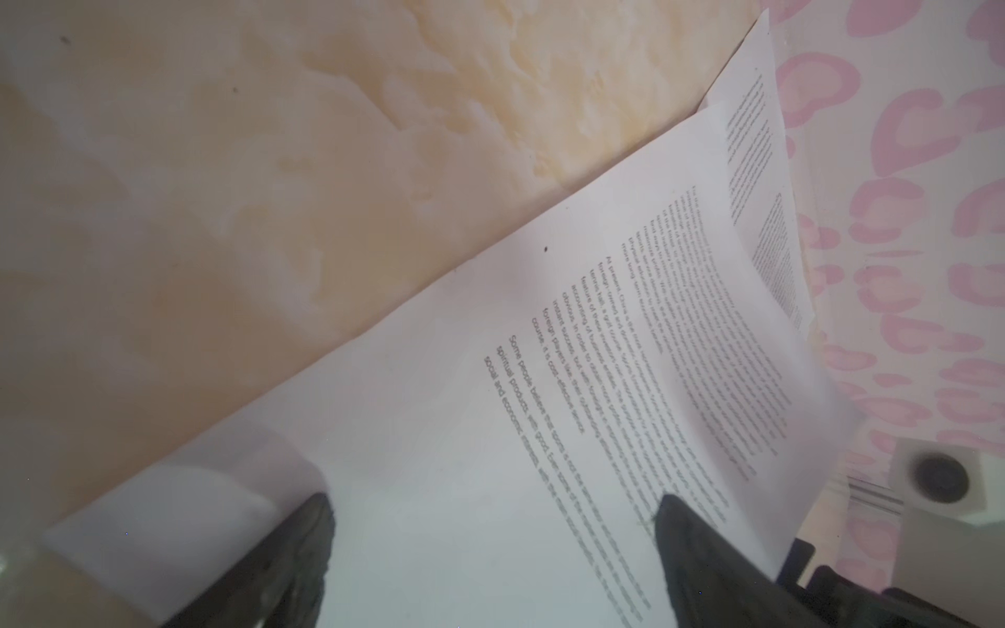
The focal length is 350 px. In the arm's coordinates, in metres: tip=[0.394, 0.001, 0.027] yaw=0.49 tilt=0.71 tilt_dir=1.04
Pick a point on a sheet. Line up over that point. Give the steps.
Sheet: pixel (598, 373)
Where the gripper would land: (440, 470)
Gap right in the image ≈ 0.080 m
Gap up in the image ≈ 0.018 m
Image right, in the arm's axes = (cos(yaw), sin(yaw)) = (cos(0.49), sin(0.49)) = (0.882, 0.471)
Image up, in the arm's axes = (-sin(yaw), cos(yaw)) = (-0.471, 0.882)
Move = gap right × image right + gap up × image up = 0.080 × (0.882, 0.471) + 0.018 × (-0.471, 0.882) = (0.062, 0.054) m
Goal = tip + move = (0.394, 0.001) + (0.062, 0.054) = (0.456, 0.055) m
Length of the move = √(0.062² + 0.054²) = 0.082 m
Lined up already (within 0.02 m)? 0.082 ≥ 0.02, so no
